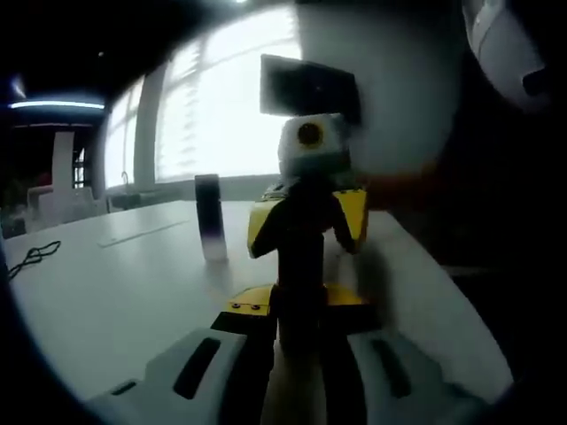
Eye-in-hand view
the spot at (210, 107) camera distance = 1.5 m.
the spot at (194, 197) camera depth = 1.7 m.
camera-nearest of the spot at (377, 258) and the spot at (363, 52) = The spot at (377, 258).
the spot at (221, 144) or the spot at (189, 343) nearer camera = The spot at (189, 343).
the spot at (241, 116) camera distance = 1.4 m.
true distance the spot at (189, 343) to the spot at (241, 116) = 1.6 m.
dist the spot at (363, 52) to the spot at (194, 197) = 1.9 m.
